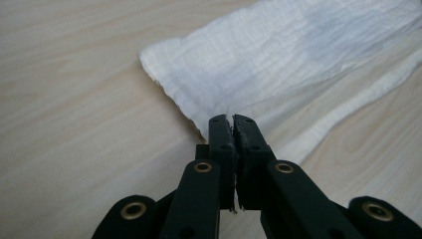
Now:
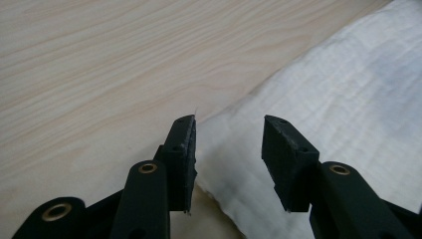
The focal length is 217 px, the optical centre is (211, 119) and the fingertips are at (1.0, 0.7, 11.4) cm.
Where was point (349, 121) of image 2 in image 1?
[280, 50]
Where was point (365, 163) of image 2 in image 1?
[286, 77]
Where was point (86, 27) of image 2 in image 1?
out of view
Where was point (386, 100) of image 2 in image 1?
[314, 38]
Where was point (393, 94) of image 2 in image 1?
[321, 35]
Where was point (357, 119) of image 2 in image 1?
[287, 48]
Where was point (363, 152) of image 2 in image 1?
[286, 69]
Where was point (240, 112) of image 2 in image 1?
[191, 34]
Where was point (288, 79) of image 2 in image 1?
[234, 17]
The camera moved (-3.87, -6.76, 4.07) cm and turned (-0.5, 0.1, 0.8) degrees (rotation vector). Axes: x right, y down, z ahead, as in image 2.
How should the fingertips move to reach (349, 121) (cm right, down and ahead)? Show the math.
In image 1: (280, 50)
Lens distortion: small
Corrected for the turn = (280, 50) rotated by (0.5, -0.1, -0.8) degrees = (279, 47)
Disparity in y = 47 - 121 = -74 px
Pixels from centre = 47 - 119 = -72 px
Depth = (focal length * move down - pixels from centre * move ahead) / disparity = (217 * (-6.76) - (-72) * 4.07) / (-74) = (-1466.92 - (-293.04)) / (-74) = -1173.88 / (-74) = 15.9 cm
Right of the camera ≈ 10.3 cm
Down from the camera ≈ 0.2 cm
Offset = (right, down, depth) - fingertips = (10.3, 0.2, 15.9) - (1.0, 0.7, 11.4) = (9.3, -0.5, 4.5) cm
Between the fingers? no
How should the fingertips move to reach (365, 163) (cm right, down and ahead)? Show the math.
In image 1: (286, 77)
Lens distortion: small
Corrected for the turn = (286, 77) rotated by (0.5, -0.1, -0.8) degrees = (285, 74)
Disparity in y = 74 - 163 = -89 px
Pixels from centre = 74 - 119 = -45 px
Depth = (focal length * move down - pixels from centre * move ahead) / disparity = (217 * (-6.76) - (-45) * 4.07) / (-89) = (-1466.92 - (-183.15)) / (-89) = -1283.77 / (-89) = 14.4 cm
Right of the camera ≈ 10.4 cm
Down from the camera ≈ 3.0 cm
Offset = (right, down, depth) - fingertips = (10.4, 3.0, 14.4) - (1.0, 0.7, 11.4) = (9.4, 2.3, 3.0) cm
Between the fingers? no
